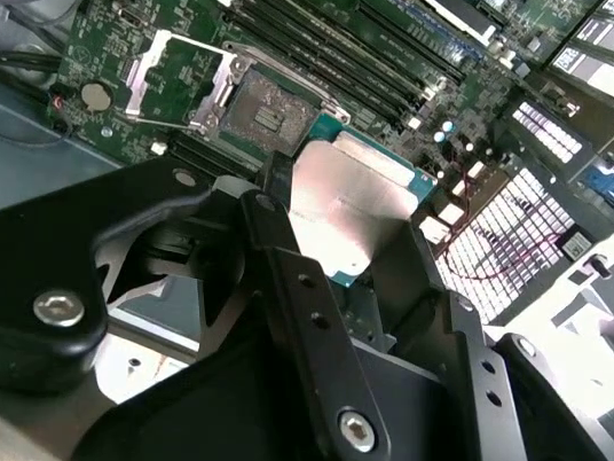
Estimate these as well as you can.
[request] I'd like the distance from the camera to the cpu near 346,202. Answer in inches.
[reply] I'd estimate 5.8 in.
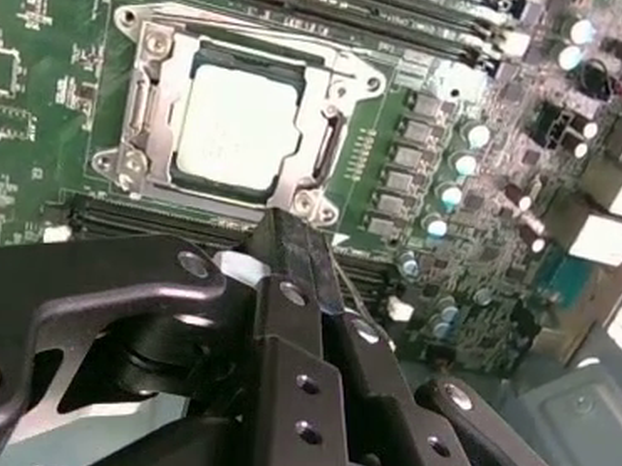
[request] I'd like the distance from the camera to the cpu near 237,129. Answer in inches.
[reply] I'd estimate 10.0 in.
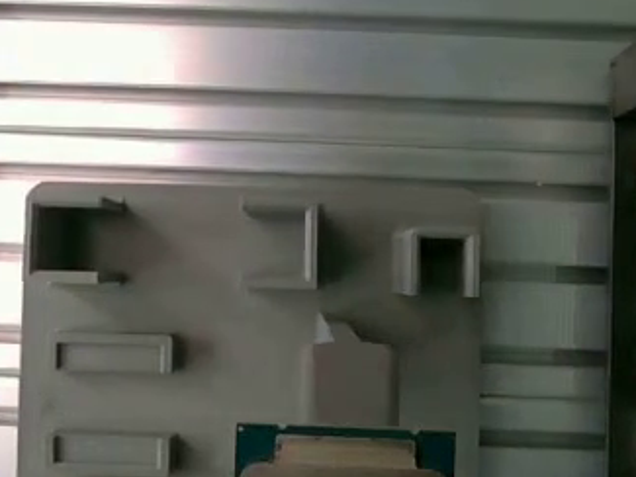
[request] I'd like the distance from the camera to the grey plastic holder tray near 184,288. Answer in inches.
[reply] I'd estimate 14.5 in.
